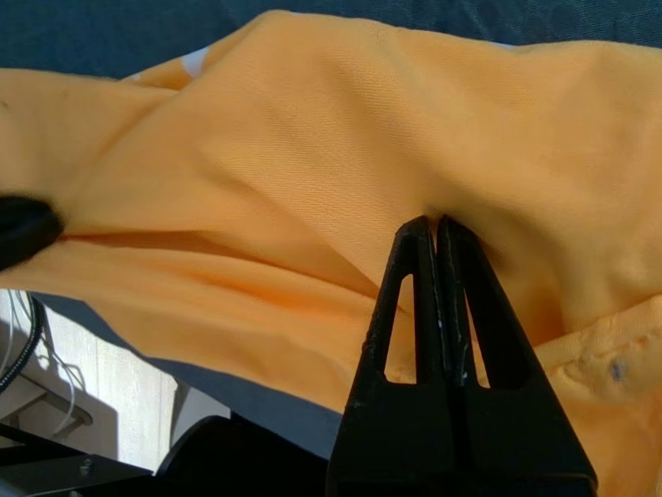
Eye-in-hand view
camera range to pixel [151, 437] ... 134.7 centimetres
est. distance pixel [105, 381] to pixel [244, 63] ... 139.0 centimetres
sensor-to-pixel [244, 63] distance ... 13.6 centimetres
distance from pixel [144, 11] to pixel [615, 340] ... 16.7 centimetres
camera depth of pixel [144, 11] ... 16.4 centimetres
